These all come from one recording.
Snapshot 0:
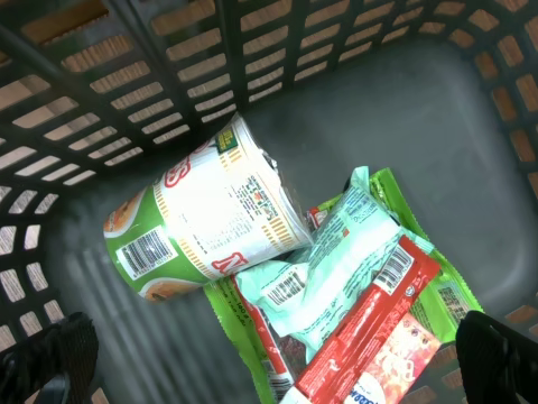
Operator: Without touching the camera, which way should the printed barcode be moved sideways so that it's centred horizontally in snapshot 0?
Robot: right
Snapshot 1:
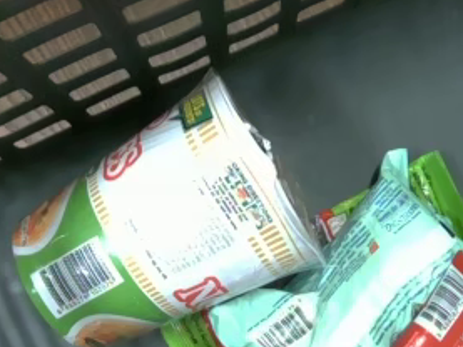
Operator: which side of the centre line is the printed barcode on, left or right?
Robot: left
